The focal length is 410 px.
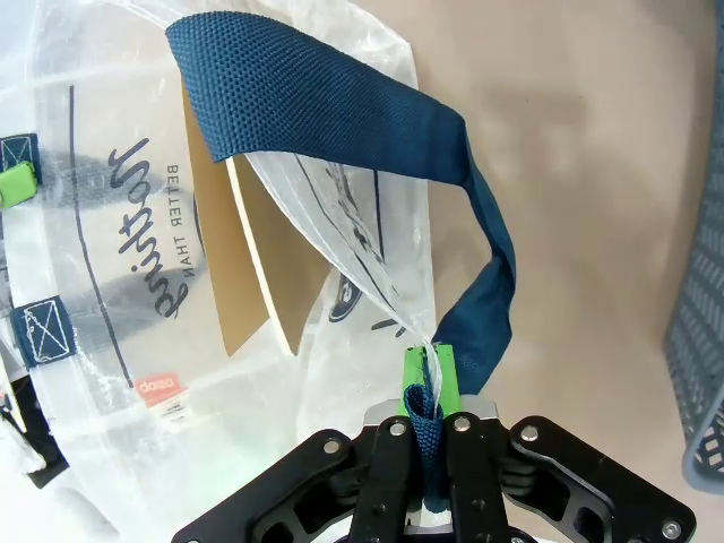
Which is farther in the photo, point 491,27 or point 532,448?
point 491,27

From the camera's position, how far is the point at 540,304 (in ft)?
0.907

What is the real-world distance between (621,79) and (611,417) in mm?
247

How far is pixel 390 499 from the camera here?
78 millimetres

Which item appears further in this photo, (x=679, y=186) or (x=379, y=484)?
(x=679, y=186)

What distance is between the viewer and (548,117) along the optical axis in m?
0.248

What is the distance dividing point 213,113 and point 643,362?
0.305m

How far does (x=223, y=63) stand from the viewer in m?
0.084

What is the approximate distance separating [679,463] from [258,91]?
37.4cm

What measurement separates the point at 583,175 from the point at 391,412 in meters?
0.225

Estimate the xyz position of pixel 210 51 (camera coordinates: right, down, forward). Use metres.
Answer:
(-0.034, -0.055, 0.082)

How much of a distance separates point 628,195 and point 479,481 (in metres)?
0.244

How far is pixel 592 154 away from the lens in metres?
0.239

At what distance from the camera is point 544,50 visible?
23.7cm

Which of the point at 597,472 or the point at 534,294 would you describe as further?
the point at 534,294

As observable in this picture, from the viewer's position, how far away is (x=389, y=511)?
0.245 feet

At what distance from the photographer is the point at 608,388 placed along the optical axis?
0.262m

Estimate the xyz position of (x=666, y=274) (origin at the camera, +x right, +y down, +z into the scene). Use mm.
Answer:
(215, -7, 228)

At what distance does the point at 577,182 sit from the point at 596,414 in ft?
0.569

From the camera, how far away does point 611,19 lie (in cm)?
20.6

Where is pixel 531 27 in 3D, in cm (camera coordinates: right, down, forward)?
(12.5, -18.3, 23.6)
